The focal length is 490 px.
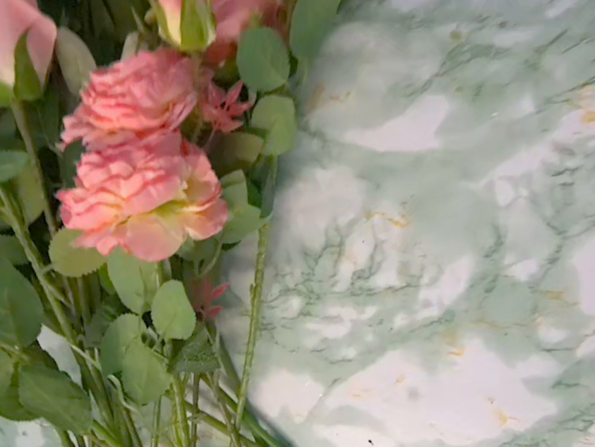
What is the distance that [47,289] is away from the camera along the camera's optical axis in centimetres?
31.1

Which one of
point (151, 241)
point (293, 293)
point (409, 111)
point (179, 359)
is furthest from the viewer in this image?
point (293, 293)

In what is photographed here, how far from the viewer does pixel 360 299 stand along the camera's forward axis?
0.996 feet

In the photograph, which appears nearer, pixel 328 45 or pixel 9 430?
pixel 328 45

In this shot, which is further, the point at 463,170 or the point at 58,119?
the point at 58,119

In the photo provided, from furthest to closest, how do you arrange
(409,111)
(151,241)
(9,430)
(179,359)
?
(9,430) > (409,111) > (179,359) > (151,241)

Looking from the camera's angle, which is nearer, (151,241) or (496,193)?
(151,241)

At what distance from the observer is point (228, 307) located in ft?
1.092

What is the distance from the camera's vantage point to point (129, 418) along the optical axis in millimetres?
332

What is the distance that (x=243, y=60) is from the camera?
26.2 centimetres

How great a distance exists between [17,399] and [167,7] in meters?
0.229

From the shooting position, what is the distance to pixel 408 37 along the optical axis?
0.294m

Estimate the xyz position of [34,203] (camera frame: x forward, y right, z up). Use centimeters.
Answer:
(31.1, -15.7, 1.2)

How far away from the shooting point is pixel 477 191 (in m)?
0.280

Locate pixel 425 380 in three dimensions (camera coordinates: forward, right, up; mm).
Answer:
(290, 79, -88)

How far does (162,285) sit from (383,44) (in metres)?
0.185

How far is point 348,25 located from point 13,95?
19.9 cm

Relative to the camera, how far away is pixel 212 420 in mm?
329

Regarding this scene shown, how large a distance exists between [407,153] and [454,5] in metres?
0.085

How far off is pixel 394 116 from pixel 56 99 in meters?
0.206

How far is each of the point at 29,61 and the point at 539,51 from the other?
11.33 inches

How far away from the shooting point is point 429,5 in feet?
0.950

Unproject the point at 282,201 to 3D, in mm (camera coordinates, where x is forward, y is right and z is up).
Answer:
(321, -7, 13)
